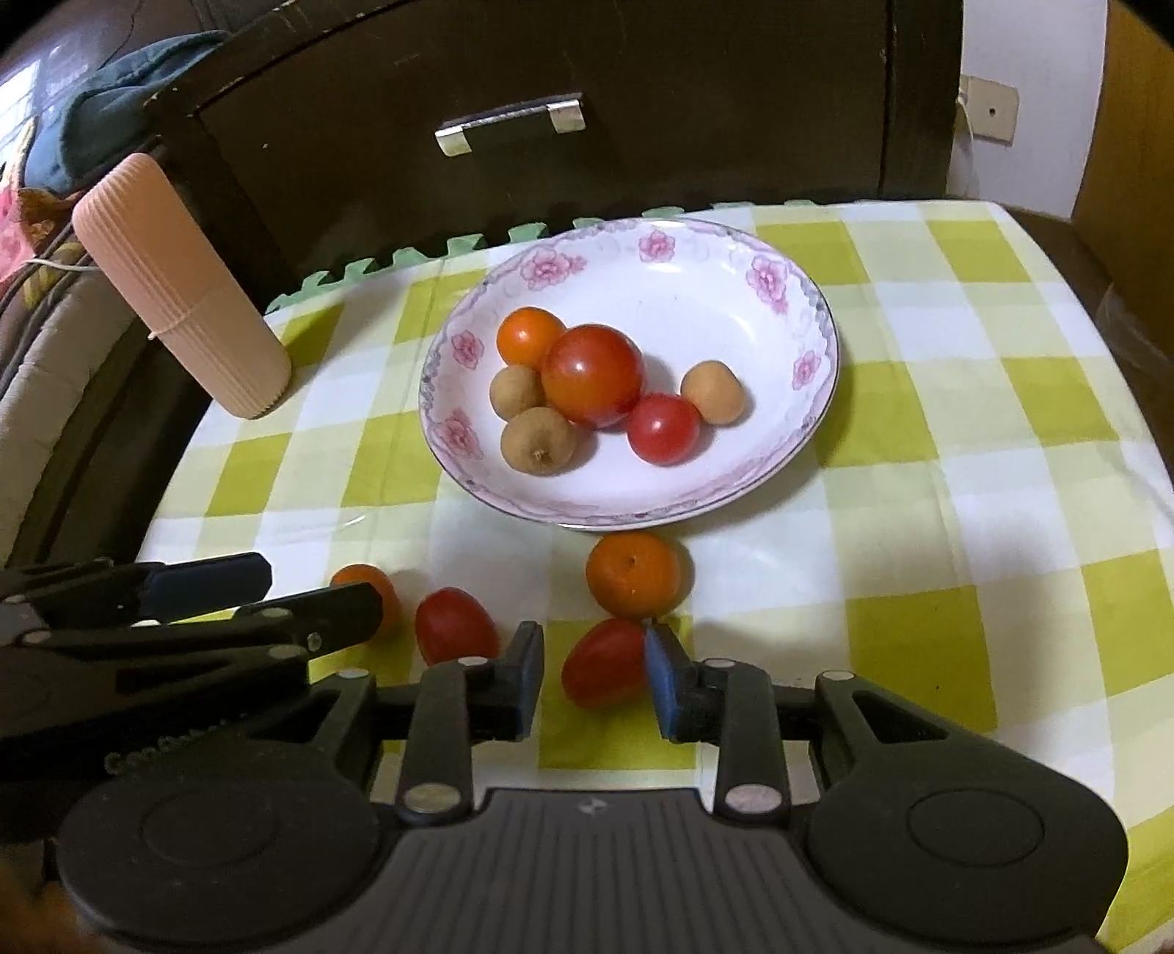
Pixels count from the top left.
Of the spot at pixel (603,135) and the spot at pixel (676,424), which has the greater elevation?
spot at pixel (603,135)
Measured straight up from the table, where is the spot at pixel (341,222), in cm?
3.8
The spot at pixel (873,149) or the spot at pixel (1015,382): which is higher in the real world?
spot at pixel (873,149)
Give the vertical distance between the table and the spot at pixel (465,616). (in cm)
2.2
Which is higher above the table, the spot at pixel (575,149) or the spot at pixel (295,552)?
spot at pixel (575,149)
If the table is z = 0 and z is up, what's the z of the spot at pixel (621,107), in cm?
7.3
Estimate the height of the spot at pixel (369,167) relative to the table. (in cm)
7.4
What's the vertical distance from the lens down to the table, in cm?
19.5
